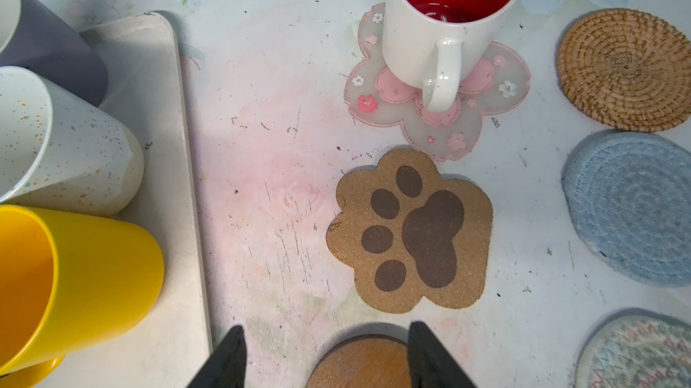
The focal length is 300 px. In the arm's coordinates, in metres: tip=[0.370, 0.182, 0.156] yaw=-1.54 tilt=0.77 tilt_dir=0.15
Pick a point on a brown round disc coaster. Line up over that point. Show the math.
Brown round disc coaster: at (628, 63)
Going straight down, the gripper lands at: (342, 295)
Error right in the picture ≈ 0.244 m
Error up in the picture ≈ 0.176 m
Picture right, in the arm's axes = (cos(yaw), sin(yaw)) = (cos(-1.54), sin(-1.54)) = (0.031, -1.000)
Picture up, in the arm's axes = (-sin(yaw), cos(yaw)) = (1.000, 0.031)
Move = error right * picture right + error up * picture up = 0.244 * (0.031, -1.000) + 0.176 * (1.000, 0.031) = (0.184, -0.239) m
Goal = tip + move = (0.370, 0.182) + (0.184, -0.239) = (0.554, -0.057) m
Distance to move = sqrt(0.184^2 + (-0.239)^2) = 0.302 m
Already lined up (within 0.02 m)? 0.302 >= 0.02, so no
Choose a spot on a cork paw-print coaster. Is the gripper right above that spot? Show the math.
Cork paw-print coaster: at (409, 232)
Going straight down, the gripper lands at: (342, 295)
Error right in the picture ≈ 0.054 m
Error up in the picture ≈ 0.044 m
Picture right, in the arm's axes = (cos(yaw), sin(yaw)) = (cos(-1.54), sin(-1.54)) = (0.031, -1.000)
Picture up, in the arm's axes = (-sin(yaw), cos(yaw)) = (1.000, 0.031)
Move = error right * picture right + error up * picture up = 0.054 * (0.031, -1.000) + 0.044 * (1.000, 0.031) = (0.046, -0.053) m
Goal = tip + move = (0.370, 0.182) + (0.046, -0.053) = (0.416, 0.129) m
Distance to move = sqrt(0.046^2 + (-0.053)^2) = 0.070 m
Lined up (within 0.02 m)? 0.070 >= 0.02, so no
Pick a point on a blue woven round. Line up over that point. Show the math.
Blue woven round: at (649, 203)
Going straight down, the gripper lands at: (342, 295)
Error right in the picture ≈ 0.229 m
Error up in the picture ≈ 0.064 m
Picture right, in the arm's axes = (cos(yaw), sin(yaw)) = (cos(-1.54), sin(-1.54)) = (0.031, -1.000)
Picture up, in the arm's axes = (-sin(yaw), cos(yaw)) = (1.000, 0.031)
Move = error right * picture right + error up * picture up = 0.229 * (0.031, -1.000) + 0.064 * (1.000, 0.031) = (0.071, -0.227) m
Goal = tip + move = (0.370, 0.182) + (0.071, -0.227) = (0.441, -0.045) m
Distance to move = sqrt(0.071^2 + (-0.227)^2) = 0.238 m
Already lined up (within 0.02 m)? 0.238 >= 0.02, so no
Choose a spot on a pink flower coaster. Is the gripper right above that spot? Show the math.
Pink flower coaster: at (386, 103)
Going straight down, the gripper lands at: (342, 295)
Error right in the picture ≈ 0.042 m
Error up in the picture ≈ 0.150 m
Picture right, in the arm's axes = (cos(yaw), sin(yaw)) = (cos(-1.54), sin(-1.54)) = (0.031, -1.000)
Picture up, in the arm's axes = (-sin(yaw), cos(yaw)) = (1.000, 0.031)
Move = error right * picture right + error up * picture up = 0.042 * (0.031, -1.000) + 0.150 * (1.000, 0.031) = (0.151, -0.037) m
Goal = tip + move = (0.370, 0.182) + (0.151, -0.037) = (0.521, 0.145) m
Distance to move = sqrt(0.151^2 + (-0.037)^2) = 0.155 m
Lined up (within 0.02 m)? 0.155 >= 0.02, so no
